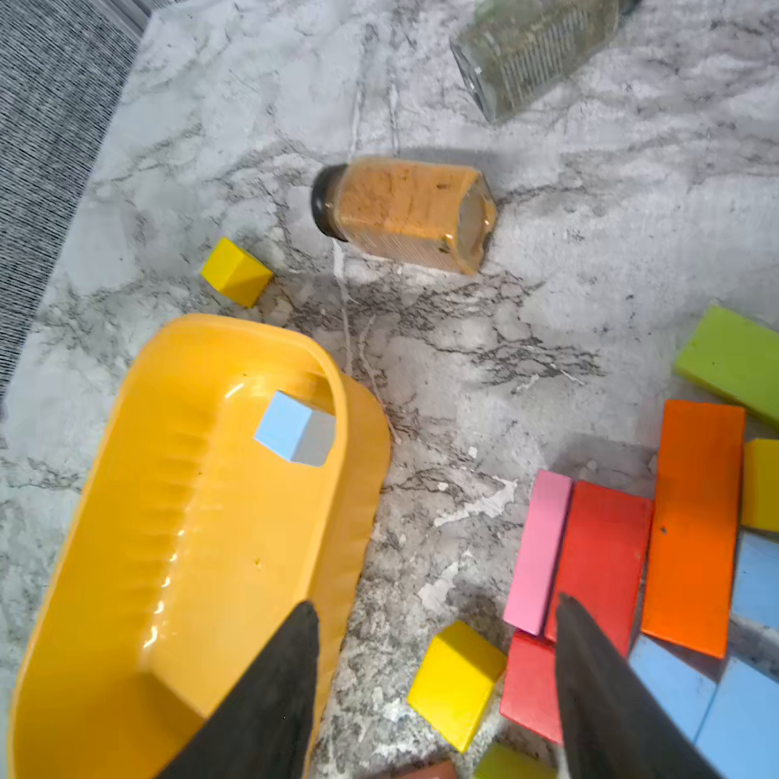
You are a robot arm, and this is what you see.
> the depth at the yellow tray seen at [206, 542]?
Approximately 11.5 inches
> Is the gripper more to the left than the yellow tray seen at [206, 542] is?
No
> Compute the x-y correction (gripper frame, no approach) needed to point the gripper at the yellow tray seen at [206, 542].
Left 6.1 inches; down 5.3 inches
